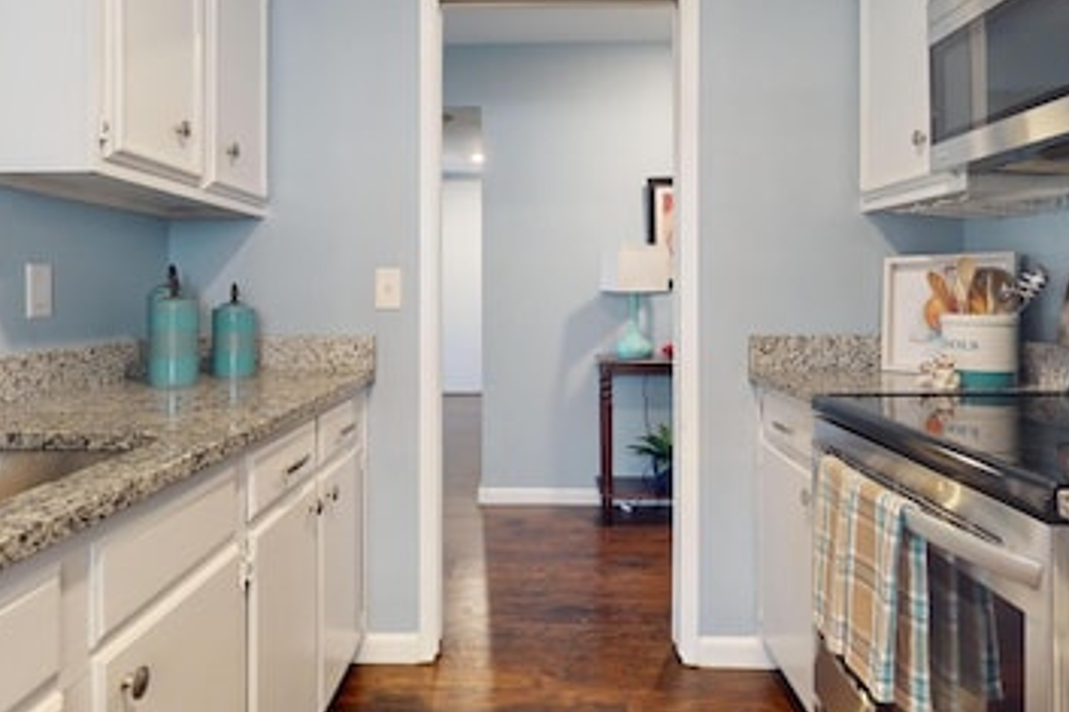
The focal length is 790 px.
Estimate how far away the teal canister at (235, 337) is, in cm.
222.7
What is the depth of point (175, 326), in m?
2.016
